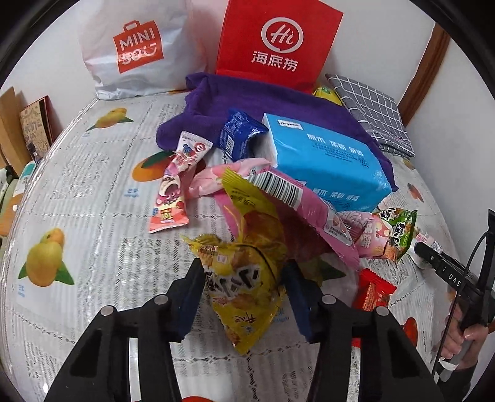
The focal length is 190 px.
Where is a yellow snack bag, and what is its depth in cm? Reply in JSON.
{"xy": [241, 270], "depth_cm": 10.3}
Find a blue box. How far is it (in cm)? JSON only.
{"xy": [336, 165], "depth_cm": 15.8}
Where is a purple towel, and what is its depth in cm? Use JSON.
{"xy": [215, 94], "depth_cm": 30.7}
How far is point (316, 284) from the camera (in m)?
0.086
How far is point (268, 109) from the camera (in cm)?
31.1
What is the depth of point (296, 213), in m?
0.111
